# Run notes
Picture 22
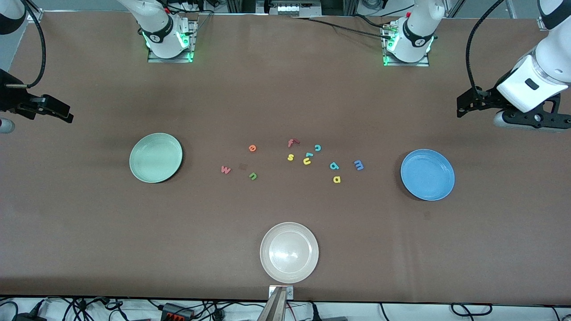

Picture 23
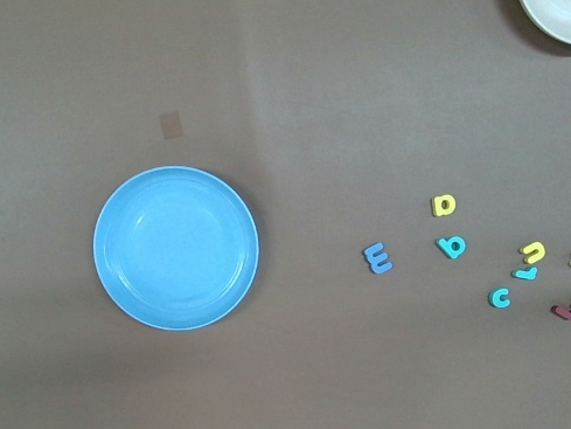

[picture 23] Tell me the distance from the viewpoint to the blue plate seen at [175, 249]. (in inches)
22.1

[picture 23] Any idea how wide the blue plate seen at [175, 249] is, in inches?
7.9

